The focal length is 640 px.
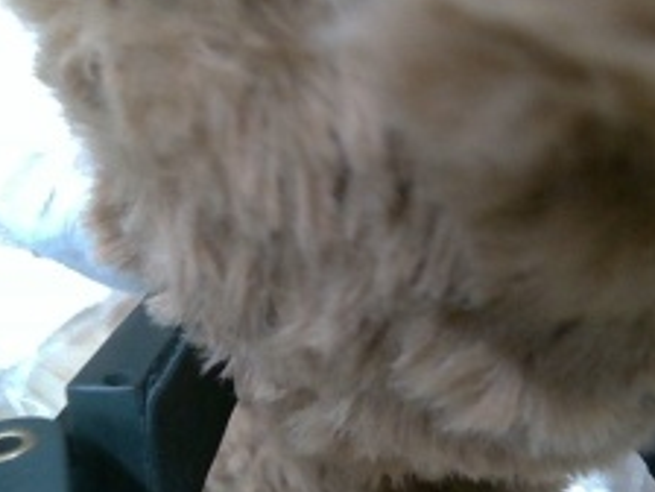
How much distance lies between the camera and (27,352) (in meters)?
0.30

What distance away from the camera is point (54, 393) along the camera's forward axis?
286mm

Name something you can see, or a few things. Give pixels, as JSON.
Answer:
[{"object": "bear", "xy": [451, 206]}]

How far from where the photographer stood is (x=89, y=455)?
0.226ft

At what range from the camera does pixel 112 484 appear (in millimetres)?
70

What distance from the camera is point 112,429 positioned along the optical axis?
0.07m

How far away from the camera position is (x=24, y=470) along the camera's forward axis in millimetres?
61
